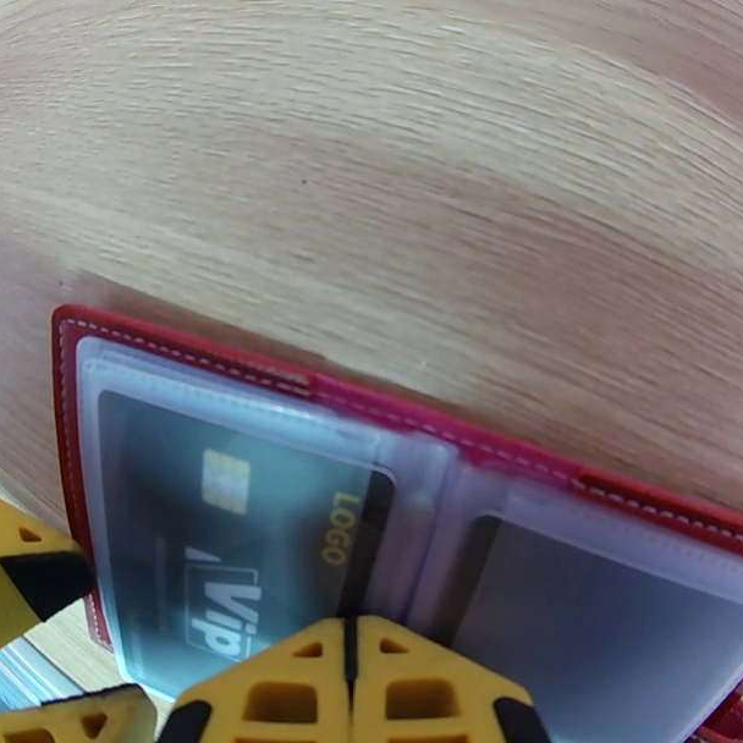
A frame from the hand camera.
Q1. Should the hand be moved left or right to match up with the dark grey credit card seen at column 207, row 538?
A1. left

